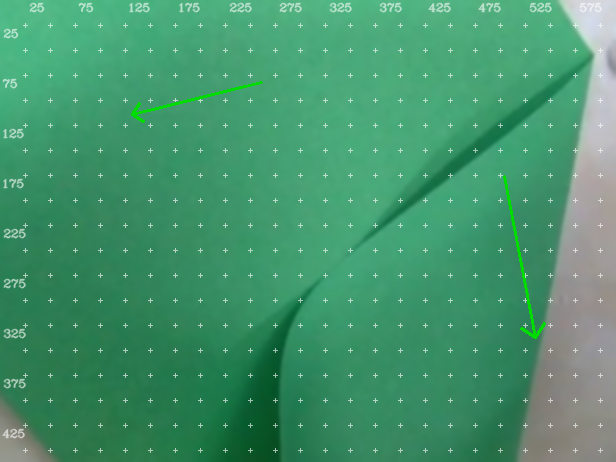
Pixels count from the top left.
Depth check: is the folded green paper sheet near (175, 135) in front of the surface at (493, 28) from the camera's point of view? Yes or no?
yes
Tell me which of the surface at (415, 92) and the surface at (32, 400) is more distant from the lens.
the surface at (415, 92)
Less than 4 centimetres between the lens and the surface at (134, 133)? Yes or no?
no
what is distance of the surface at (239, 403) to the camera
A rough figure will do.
about 9 centimetres
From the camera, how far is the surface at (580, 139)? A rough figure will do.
about 12 centimetres
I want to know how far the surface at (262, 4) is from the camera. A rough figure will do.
about 9 centimetres
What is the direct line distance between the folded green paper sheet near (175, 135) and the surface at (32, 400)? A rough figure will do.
about 4 centimetres
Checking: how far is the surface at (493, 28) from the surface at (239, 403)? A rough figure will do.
about 7 centimetres
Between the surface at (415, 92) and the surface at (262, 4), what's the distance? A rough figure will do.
about 3 centimetres
